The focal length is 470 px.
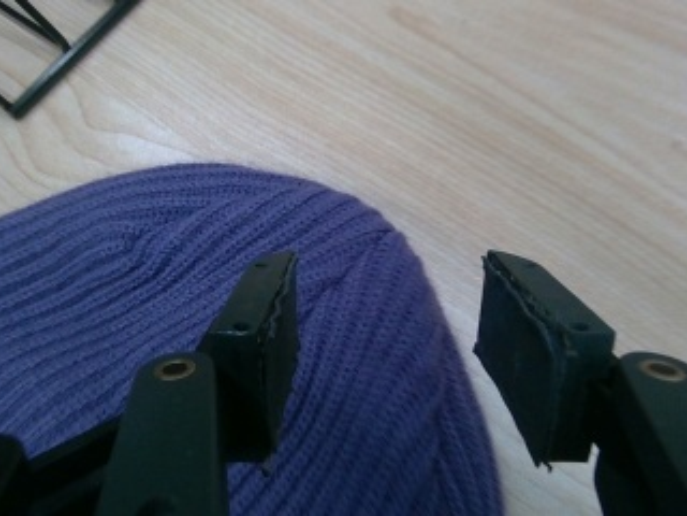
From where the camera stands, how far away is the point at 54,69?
191mm

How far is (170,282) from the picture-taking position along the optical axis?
0.15 metres

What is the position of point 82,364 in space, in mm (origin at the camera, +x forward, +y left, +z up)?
(149, 83, -34)

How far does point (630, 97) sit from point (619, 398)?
14.8cm

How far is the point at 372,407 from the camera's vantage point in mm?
135

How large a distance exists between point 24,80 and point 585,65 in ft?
0.73

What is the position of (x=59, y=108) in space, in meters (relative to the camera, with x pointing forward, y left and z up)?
(0.187, 0.113, 0.060)

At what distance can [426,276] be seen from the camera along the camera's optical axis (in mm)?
154

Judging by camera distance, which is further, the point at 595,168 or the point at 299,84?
the point at 299,84

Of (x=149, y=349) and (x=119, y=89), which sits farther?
(x=119, y=89)

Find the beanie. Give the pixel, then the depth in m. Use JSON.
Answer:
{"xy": [164, 280], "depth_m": 0.155}

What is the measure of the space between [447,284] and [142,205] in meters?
0.11

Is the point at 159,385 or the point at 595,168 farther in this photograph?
the point at 595,168

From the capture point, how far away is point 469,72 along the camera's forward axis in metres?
0.18

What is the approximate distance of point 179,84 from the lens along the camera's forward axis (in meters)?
0.19

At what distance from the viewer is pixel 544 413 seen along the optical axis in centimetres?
7.4

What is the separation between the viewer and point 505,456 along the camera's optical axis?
137 millimetres

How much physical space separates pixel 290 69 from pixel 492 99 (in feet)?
0.26
